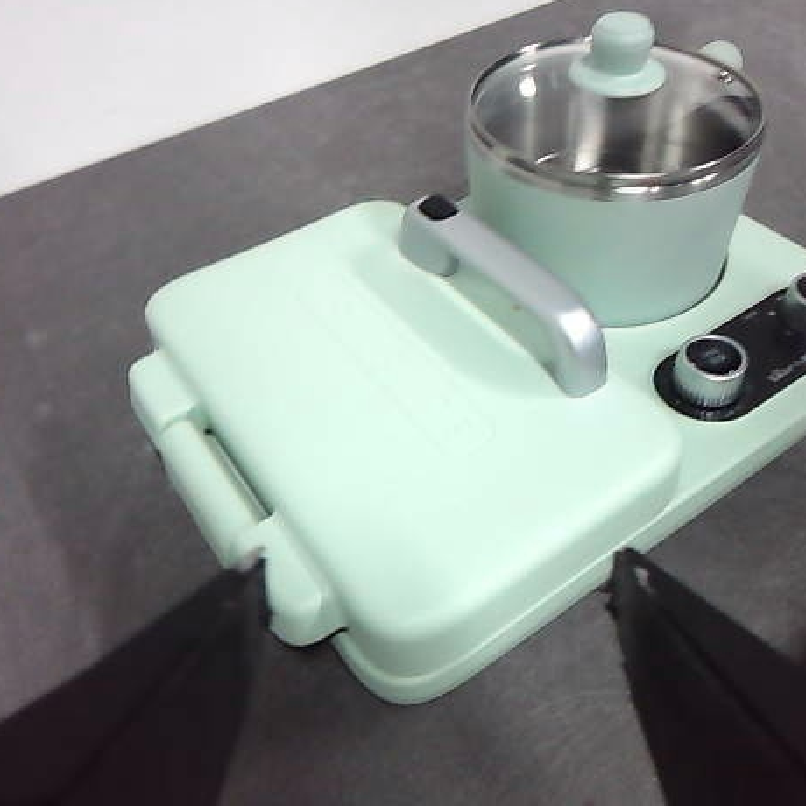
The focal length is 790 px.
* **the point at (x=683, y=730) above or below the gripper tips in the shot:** below
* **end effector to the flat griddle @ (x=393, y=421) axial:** 22 centimeters
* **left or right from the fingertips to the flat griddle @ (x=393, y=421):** left
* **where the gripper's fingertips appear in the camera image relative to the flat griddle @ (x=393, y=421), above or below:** below
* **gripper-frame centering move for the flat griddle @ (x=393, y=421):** left: 2 centimeters, down: 7 centimeters
